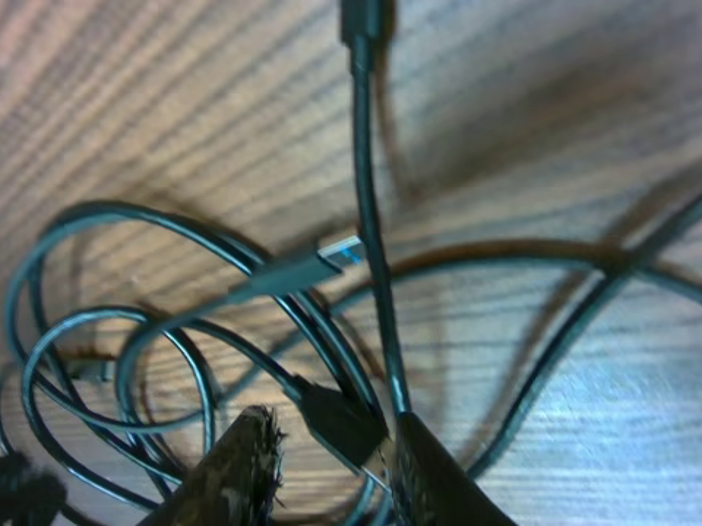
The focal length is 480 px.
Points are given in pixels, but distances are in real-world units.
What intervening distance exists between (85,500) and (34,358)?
0.117 metres

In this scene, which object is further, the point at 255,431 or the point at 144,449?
the point at 144,449

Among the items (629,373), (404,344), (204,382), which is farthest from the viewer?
(204,382)

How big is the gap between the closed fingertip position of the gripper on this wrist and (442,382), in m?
0.066

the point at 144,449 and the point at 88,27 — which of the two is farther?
the point at 144,449

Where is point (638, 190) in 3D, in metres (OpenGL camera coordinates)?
(0.067, 0.017, -0.112)

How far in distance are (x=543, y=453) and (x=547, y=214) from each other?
0.079 metres

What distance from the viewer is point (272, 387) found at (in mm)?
180

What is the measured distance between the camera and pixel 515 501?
162mm

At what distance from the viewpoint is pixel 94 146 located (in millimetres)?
163

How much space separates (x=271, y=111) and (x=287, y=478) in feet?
0.488

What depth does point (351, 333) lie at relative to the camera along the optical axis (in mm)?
157

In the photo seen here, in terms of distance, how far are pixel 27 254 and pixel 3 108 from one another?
6.2cm

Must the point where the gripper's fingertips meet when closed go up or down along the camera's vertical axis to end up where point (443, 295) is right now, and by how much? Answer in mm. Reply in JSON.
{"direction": "up", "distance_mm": 25}

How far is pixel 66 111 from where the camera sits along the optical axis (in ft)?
0.528

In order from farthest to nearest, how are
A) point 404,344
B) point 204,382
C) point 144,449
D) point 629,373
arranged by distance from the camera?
point 144,449 → point 204,382 → point 404,344 → point 629,373

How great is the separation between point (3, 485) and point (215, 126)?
0.565 ft

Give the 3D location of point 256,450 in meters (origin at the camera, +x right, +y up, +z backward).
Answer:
(-0.015, -0.030, -0.075)

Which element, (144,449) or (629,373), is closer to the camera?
(629,373)

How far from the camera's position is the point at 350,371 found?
157 mm

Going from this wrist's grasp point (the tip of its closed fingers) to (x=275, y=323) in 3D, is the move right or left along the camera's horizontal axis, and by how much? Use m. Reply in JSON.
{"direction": "left", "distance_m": 0.024}

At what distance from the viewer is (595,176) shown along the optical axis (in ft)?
0.372

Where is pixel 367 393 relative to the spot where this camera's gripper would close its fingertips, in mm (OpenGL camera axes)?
(8, -9, -63)

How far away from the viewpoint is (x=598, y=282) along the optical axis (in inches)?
4.85

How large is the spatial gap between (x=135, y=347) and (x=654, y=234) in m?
0.182

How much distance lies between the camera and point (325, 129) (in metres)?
0.132

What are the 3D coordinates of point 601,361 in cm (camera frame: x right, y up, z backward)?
(6.9, -2.7, -13.2)
